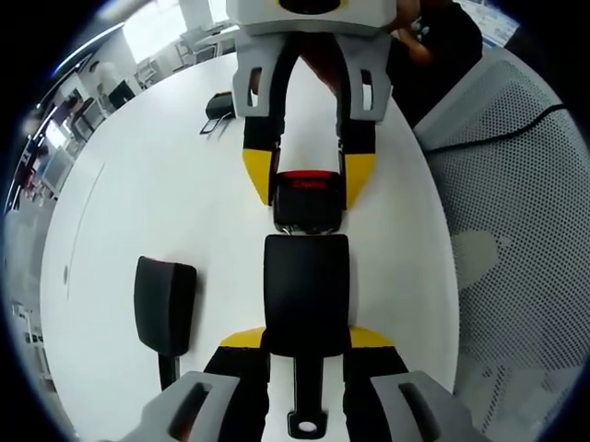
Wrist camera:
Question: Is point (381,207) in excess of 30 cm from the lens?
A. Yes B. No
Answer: B

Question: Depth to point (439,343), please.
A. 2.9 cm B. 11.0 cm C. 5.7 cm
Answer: B

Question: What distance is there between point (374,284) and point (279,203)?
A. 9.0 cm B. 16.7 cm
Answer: A

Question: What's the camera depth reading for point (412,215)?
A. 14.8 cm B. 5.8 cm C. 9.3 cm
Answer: A

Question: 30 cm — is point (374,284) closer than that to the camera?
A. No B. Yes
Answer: B

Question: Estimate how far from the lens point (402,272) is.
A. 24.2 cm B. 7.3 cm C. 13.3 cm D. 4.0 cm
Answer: C

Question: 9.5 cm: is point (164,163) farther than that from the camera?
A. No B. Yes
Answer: B

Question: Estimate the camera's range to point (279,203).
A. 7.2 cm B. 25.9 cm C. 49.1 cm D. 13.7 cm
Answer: D

